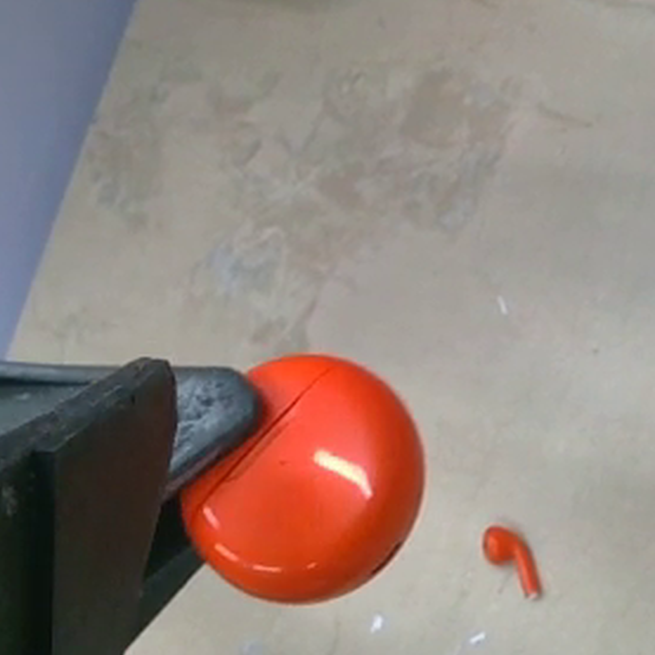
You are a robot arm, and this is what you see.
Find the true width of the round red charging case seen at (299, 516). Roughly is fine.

I'd estimate 4cm.

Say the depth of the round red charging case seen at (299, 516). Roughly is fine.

18cm from the camera.

